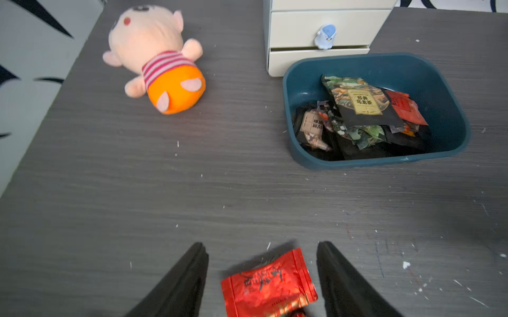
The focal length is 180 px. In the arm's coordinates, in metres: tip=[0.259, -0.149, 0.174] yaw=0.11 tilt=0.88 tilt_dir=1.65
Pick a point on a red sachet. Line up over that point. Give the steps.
Red sachet: pixel (269, 282)
Where the gripper would land: (253, 243)
Gap right in the image: about 0.019 m
Gap up in the image: about -0.039 m
Image right, in the arm's axes = (cos(yaw), sin(yaw)) = (cos(0.11), sin(0.11)) = (0.994, 0.110)
Image up, in the arm's axes = (-sin(yaw), cos(yaw)) = (-0.110, 0.994)
Move = gap right * image right + gap up * image up = 0.019 * (0.994, 0.110) + (-0.039) * (-0.110, 0.994) = (0.023, -0.037) m
New position = tip + move = (0.259, -0.149) + (0.023, -0.037) = (0.282, -0.186) m
Length of the move = sqrt(0.023^2 + (-0.037)^2) = 0.044 m
Lined up to begin with (within 0.02 m)? 0.044 >= 0.02, so no
